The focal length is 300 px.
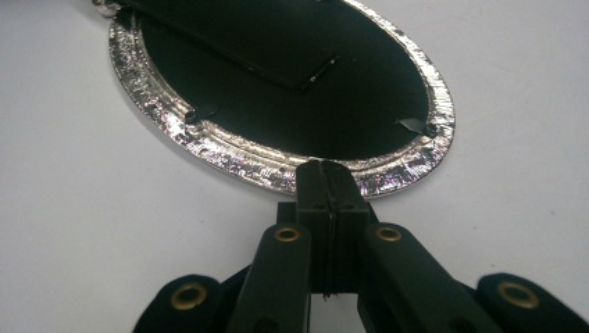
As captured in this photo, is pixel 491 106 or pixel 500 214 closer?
pixel 500 214

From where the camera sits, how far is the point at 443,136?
11.6cm

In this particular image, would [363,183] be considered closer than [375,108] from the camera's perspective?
Yes

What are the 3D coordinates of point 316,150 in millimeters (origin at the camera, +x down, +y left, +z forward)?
(-6, -8, 102)

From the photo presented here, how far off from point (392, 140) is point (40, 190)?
0.418 feet

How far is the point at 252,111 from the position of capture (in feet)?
0.368

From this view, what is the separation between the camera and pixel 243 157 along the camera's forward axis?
0.099 m

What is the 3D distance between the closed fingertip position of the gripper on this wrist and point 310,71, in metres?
0.053

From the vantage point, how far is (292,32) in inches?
5.87

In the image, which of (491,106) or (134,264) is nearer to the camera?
(134,264)

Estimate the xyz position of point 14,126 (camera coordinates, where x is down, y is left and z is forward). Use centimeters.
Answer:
(-1.6, 11.1, 11.9)

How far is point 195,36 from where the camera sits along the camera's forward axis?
135 mm

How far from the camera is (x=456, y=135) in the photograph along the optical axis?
0.131 metres

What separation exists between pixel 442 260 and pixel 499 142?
0.066 m

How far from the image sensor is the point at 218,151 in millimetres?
100

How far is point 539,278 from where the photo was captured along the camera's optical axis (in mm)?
106

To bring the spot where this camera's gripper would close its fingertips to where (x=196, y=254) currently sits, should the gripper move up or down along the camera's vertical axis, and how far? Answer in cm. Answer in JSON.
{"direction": "down", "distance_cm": 2.1}

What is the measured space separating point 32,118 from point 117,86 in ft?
0.115

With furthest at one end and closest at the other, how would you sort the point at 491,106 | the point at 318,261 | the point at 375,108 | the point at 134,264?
the point at 491,106 → the point at 375,108 → the point at 134,264 → the point at 318,261

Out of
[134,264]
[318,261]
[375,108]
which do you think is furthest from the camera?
[375,108]

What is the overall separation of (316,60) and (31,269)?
130 mm

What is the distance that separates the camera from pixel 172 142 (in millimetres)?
107

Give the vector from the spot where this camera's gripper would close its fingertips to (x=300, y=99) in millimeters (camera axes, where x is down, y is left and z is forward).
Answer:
(-35, 6, 7)

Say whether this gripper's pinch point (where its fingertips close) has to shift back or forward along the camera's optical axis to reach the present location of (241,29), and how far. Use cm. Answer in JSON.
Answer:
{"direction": "forward", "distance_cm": 3.3}

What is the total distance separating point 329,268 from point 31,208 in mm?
105

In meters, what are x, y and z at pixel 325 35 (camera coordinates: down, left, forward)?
(-0.066, -0.016, 0.150)

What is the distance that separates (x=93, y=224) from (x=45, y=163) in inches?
1.35
